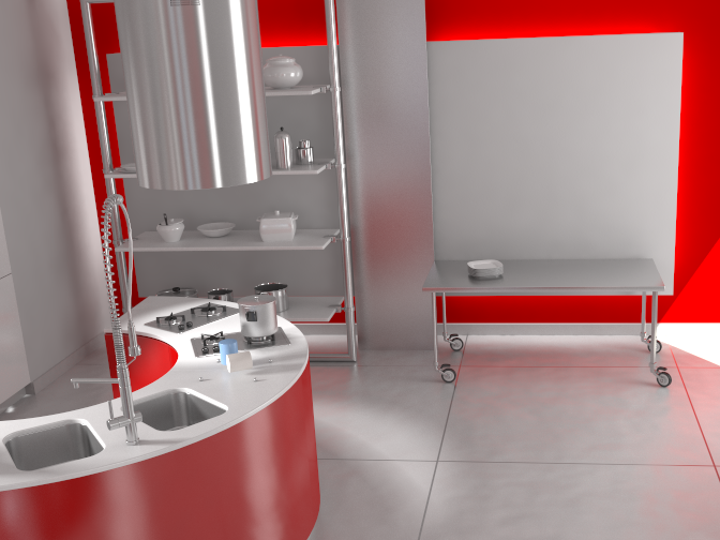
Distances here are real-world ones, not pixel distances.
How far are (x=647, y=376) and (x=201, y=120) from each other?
139 inches

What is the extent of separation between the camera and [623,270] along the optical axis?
6.30 meters

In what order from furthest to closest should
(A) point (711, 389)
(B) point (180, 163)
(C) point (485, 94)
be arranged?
(C) point (485, 94)
(A) point (711, 389)
(B) point (180, 163)

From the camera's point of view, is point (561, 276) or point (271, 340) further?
point (561, 276)

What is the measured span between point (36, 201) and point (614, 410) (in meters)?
4.15

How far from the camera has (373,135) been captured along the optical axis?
6.69 metres

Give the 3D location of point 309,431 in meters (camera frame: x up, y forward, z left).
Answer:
(-0.75, 4.39, 0.23)

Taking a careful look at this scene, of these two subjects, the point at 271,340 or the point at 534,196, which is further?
the point at 534,196

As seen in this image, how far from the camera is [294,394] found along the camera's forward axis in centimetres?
416

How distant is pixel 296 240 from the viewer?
21.8 ft

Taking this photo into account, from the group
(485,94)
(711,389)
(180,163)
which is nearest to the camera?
(180,163)

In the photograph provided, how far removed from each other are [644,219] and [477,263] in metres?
1.23

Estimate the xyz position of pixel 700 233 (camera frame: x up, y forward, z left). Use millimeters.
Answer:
(272, 6799, -2480)

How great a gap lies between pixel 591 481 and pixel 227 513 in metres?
2.06

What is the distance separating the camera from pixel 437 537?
4.45 meters

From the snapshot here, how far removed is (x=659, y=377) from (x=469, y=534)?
86.7 inches

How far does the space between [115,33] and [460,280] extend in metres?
3.19

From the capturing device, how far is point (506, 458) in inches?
205

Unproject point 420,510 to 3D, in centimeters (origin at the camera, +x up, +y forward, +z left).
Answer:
(-121, 471, -30)

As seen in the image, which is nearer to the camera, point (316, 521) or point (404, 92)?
point (316, 521)

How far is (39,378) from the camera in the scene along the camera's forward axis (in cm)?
670

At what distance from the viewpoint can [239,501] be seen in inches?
151

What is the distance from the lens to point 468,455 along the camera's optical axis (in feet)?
17.3
